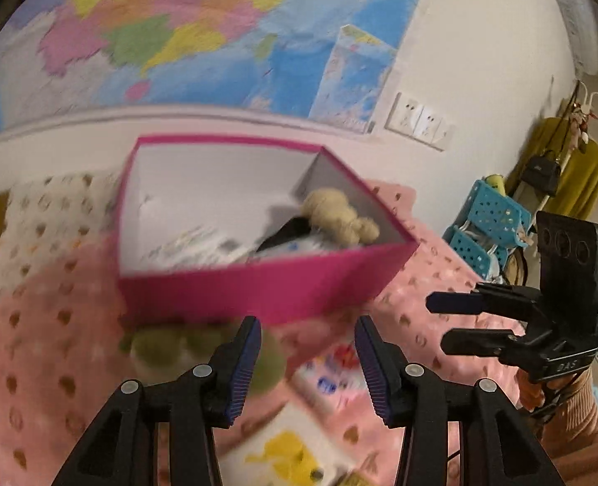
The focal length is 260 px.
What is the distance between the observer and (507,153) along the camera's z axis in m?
0.76

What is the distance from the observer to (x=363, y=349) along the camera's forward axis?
9.8 centimetres

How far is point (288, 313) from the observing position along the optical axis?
0.24m

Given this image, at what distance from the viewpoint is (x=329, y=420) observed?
0.19 m

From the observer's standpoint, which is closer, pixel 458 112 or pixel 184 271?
pixel 184 271

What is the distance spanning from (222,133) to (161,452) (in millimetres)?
398

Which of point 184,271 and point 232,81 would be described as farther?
point 232,81

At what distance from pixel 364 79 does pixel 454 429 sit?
538mm

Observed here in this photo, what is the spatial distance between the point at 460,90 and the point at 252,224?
603mm

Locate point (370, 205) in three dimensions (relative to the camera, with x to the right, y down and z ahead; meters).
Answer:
(0.095, -0.050, 0.331)

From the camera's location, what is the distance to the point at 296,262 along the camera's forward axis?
187 mm

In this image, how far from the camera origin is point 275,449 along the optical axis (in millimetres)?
149

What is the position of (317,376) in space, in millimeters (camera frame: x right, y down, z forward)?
(15, 114, 196)

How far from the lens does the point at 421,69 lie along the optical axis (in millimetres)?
394

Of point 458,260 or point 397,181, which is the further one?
point 397,181

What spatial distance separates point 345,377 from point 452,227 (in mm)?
923

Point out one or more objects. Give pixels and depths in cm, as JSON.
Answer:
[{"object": "pink box", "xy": [261, 292], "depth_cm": 19.4}, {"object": "yellow-printed white packet", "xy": [290, 458], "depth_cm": 14.4}, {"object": "beige teddy bear", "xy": [340, 218], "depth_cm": 28.8}]

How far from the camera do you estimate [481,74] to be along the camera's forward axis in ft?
1.46
